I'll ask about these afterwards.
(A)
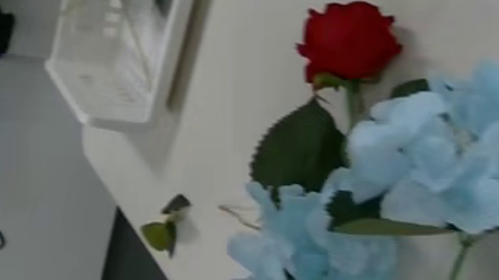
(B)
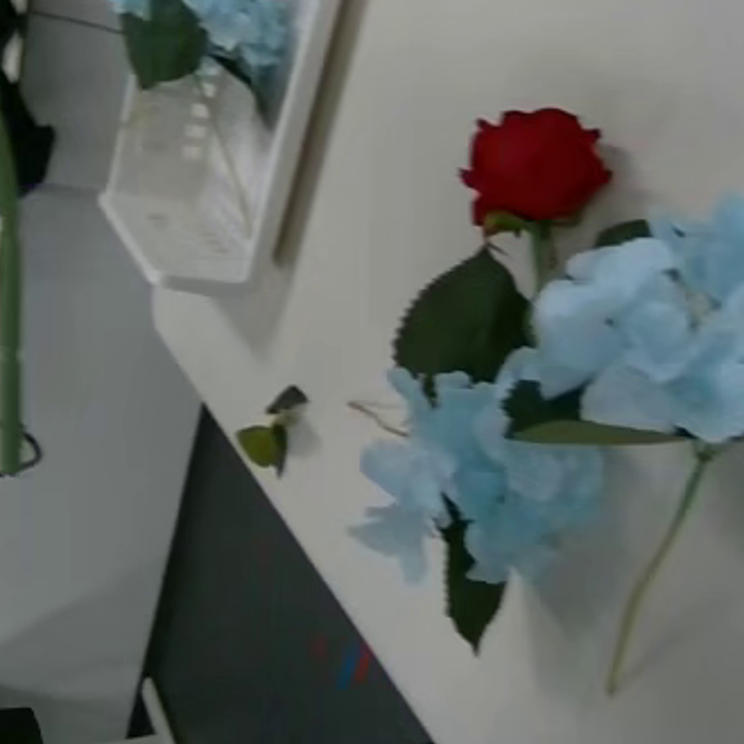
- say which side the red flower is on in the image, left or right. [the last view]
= right
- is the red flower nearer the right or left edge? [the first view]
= right
